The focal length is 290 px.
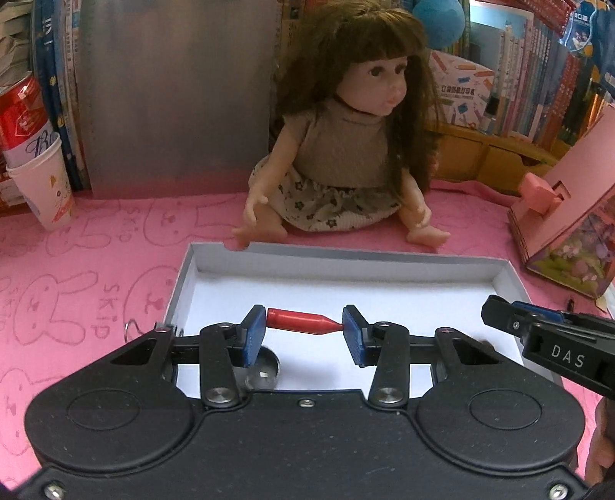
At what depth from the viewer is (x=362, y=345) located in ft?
0.338

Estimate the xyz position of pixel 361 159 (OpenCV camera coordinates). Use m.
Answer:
(0.052, -0.079, 0.262)

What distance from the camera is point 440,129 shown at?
1.096 feet

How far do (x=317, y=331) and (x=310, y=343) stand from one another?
5.4cm

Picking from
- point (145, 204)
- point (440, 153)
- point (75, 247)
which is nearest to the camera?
point (75, 247)

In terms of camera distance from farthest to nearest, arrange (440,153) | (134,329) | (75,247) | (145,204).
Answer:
(440,153) > (145,204) > (75,247) > (134,329)

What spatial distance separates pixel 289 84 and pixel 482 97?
0.287 m

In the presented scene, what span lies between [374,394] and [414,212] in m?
0.225

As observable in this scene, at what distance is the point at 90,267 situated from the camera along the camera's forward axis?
0.711ft

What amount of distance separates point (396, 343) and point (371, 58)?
7.69 inches

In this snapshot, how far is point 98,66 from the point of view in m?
0.208

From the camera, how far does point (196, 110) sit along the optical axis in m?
0.276

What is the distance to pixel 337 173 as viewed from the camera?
274 mm

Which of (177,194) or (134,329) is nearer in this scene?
(134,329)

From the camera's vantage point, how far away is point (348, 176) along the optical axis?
0.274m

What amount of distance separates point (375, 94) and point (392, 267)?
0.145 meters

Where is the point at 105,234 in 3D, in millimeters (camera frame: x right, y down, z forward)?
(-210, -9, 247)

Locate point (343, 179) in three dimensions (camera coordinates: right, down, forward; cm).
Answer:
(3.6, -6.2, 27.6)

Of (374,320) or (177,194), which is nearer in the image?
(374,320)

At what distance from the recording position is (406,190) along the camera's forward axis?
0.886ft

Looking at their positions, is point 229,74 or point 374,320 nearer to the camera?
point 374,320

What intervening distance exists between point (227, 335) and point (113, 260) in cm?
19.9

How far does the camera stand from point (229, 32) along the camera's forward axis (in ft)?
0.759
